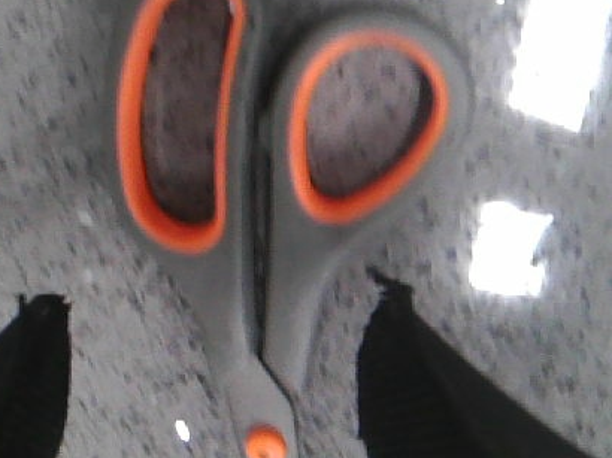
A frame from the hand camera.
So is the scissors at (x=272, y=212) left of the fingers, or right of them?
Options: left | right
right

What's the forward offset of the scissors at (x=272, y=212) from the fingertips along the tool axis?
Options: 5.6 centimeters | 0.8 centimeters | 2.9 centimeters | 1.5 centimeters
5.6 centimeters

